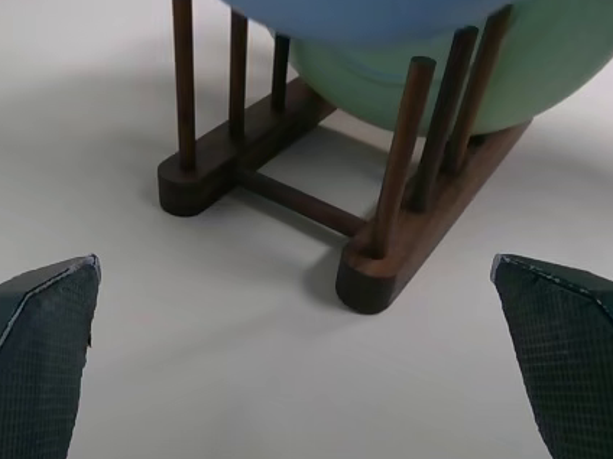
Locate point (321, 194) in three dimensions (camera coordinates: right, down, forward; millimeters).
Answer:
(7, -17, 282)

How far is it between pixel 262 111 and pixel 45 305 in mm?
243

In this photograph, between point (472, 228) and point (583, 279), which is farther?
point (472, 228)

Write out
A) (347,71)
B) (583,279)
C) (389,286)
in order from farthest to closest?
1. (347,71)
2. (389,286)
3. (583,279)

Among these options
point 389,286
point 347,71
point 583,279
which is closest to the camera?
point 583,279

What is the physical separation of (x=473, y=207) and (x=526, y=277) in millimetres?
195

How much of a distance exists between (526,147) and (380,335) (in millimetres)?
175

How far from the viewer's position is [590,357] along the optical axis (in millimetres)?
79

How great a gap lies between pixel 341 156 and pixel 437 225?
8.1 centimetres

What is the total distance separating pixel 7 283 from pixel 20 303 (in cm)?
1.0

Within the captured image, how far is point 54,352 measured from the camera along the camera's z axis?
7.8cm

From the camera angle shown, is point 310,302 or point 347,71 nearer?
point 310,302

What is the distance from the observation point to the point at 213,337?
20.3 centimetres

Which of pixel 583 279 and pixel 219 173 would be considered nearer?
pixel 583 279

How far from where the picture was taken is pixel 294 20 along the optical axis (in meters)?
0.195

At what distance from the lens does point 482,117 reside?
273 mm

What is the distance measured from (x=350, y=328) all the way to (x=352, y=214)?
55 mm

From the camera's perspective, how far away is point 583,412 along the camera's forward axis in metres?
0.081

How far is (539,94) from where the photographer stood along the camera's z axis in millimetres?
258

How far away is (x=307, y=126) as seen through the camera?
325 millimetres

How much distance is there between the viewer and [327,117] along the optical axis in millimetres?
341

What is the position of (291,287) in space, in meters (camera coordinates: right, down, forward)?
(-0.006, 0.023, 0.228)

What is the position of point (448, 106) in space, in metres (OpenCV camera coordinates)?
(0.052, -0.045, 0.216)
